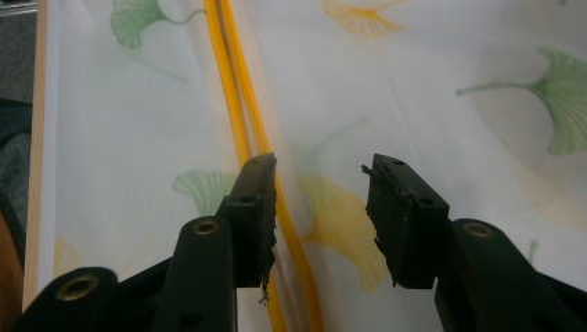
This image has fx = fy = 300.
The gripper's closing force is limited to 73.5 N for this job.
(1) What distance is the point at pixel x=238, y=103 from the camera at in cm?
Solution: 16.0
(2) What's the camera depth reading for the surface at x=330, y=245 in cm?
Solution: 13.6
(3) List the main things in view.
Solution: Black gripper jaws, yellow cord-like strips, leaf-patterned white surface
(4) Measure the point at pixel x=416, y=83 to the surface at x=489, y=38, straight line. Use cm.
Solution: 5.7
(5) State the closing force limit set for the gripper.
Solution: The gripper's closing force is limited to 73.5 N.
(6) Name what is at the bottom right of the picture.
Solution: A black gripper finger
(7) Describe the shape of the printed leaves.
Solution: Fan-shaped with thin stems
